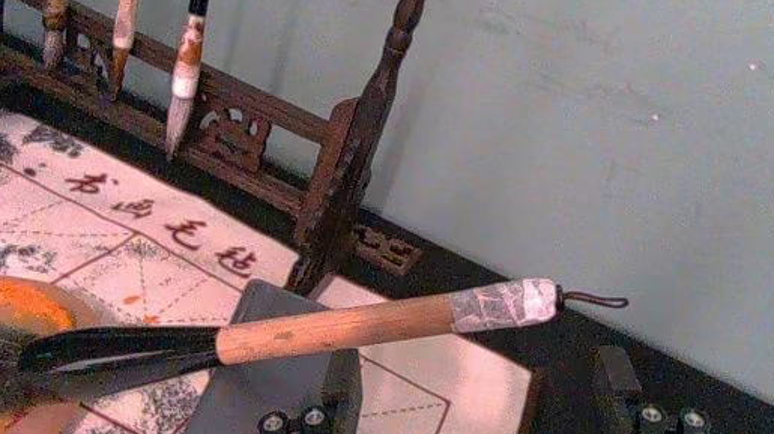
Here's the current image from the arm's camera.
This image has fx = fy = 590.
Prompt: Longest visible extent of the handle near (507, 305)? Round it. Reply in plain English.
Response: Somewhere around 0.11 m.

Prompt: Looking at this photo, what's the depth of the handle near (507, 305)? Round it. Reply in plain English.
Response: I'd say 0.18 m.

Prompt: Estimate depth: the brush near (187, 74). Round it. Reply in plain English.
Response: Roughly 0.30 m from the viewpoint.

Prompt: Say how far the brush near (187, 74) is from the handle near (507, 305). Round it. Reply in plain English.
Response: Best guess: 0.21 m.

